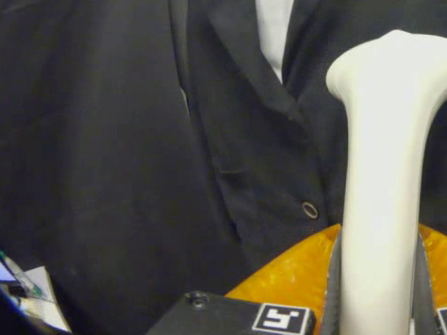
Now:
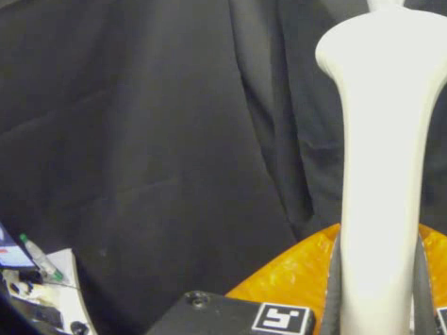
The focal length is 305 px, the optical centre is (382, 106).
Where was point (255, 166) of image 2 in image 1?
[204, 185]
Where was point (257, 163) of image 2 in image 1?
[207, 183]
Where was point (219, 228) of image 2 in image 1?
[175, 248]
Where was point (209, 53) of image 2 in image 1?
[153, 73]
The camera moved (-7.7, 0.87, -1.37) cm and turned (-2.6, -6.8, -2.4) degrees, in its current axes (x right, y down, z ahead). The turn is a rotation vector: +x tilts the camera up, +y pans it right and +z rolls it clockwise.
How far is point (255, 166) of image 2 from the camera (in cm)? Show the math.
In image 1: (204, 185)
Lens distortion: too large to triangulate
Depth by eye ≈ 105.3 cm
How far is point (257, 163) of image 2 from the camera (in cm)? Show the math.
In image 1: (207, 183)
Lens distortion: too large to triangulate
Depth by eye ≈ 106.4 cm
